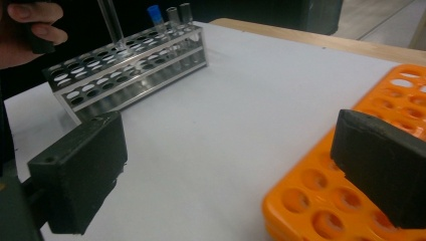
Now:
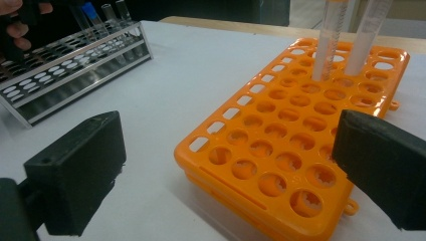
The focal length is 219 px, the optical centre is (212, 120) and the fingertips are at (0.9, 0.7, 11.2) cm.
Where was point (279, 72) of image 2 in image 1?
[385, 110]
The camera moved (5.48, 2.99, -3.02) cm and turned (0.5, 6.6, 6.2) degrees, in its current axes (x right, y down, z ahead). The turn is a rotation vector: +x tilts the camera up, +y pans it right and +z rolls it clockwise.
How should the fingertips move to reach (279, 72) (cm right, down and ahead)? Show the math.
Match in image 1: (385, 110)
Lens distortion: small
Without the rotation = (385, 110) rotated by (-0.5, -6.6, -6.2) degrees = (345, 97)
Disparity in x = 345 − 279 = 66 px
Pixels from centre = 345 − 212 = 133 px
Depth = (focal length × move right − pixels from centre × move ahead) / disparity = (219 × 5.48 − 133 × (-3.02)) / 66 = (1200.12 − (-401.66)) / 66 = 1601.78 / 66 = 24.3 cm
Right of the camera = (x − centre x) × depth / focal length = (279 − 212) × 24.3 / 219 = 7.4 cm
Down from the camera = (y − centre y) × depth / focal length = (72 − 120) × 24.3 / 219 = -5.3 cm
From the fingertips = (right, down, depth) − fingertips = (7.4, -5.3, 24.3) − (0.9, 0.7, 11.2) = (6.5, -6.0, 13.1) cm
Would closing now pinch that exact spot? no
